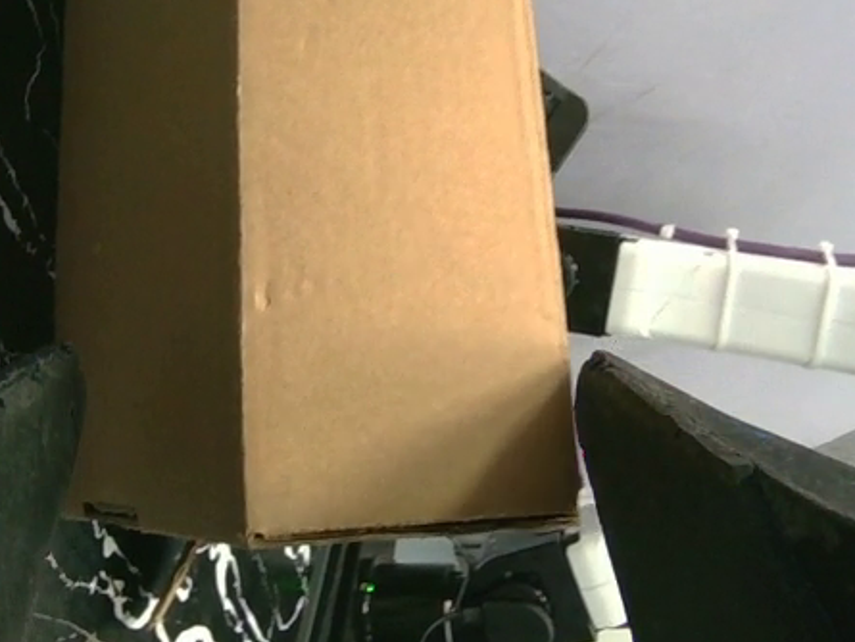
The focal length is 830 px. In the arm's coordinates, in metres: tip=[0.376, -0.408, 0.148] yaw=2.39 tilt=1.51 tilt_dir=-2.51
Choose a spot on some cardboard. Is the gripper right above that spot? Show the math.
Cardboard: at (312, 306)
Spot straight below the gripper: (327, 364)
Offset right in the picture ≈ -0.015 m
Offset up in the picture ≈ 0.005 m
Picture right, in the arm's axes = (cos(yaw), sin(yaw)) = (cos(2.39), sin(2.39)) = (-0.731, 0.683)
Picture up, in the arm's axes = (-sin(yaw), cos(yaw)) = (-0.683, -0.731)
Move = offset right * picture right + offset up * picture up = -0.015 * (-0.731, 0.683) + 0.005 * (-0.683, -0.731) = (0.008, -0.014) m
Target = tip + move = (0.376, -0.408) + (0.008, -0.014) = (0.384, -0.422) m
Distance to move = sqrt(0.008^2 + (-0.014)^2) = 0.016 m
Lined up (within 0.02 m)? 0.016 < 0.02, so yes
